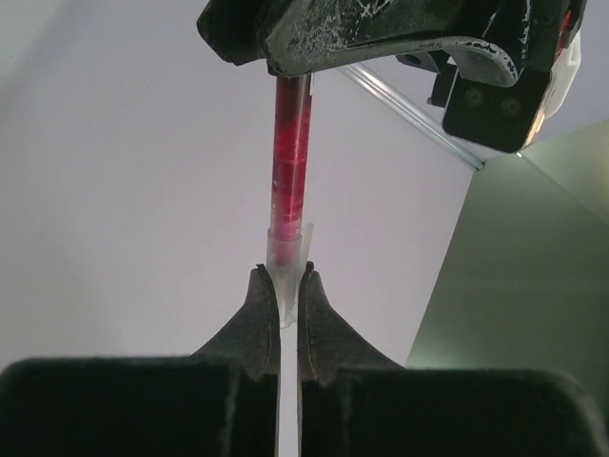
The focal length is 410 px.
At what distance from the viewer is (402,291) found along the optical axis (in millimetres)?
919

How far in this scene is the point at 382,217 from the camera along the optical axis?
3.011ft

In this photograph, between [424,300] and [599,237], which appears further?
[599,237]

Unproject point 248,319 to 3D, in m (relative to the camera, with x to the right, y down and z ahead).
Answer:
(-0.013, 0.021, 0.094)

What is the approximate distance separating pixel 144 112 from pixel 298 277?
733 millimetres

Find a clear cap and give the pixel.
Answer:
[288,249]

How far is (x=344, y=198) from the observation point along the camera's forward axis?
888 mm

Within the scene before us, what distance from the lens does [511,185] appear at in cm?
119.1

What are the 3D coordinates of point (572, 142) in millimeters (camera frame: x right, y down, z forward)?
(670, -215, 1033)

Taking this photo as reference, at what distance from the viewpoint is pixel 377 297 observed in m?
0.893

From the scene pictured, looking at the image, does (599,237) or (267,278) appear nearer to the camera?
(267,278)

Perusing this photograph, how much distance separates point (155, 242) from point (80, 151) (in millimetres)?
204

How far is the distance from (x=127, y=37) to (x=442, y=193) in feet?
2.478

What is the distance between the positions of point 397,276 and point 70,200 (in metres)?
0.667

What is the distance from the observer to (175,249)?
2.482 feet

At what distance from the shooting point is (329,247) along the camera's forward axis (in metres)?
0.861

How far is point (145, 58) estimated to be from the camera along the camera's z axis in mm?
768

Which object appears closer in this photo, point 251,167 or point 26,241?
point 26,241
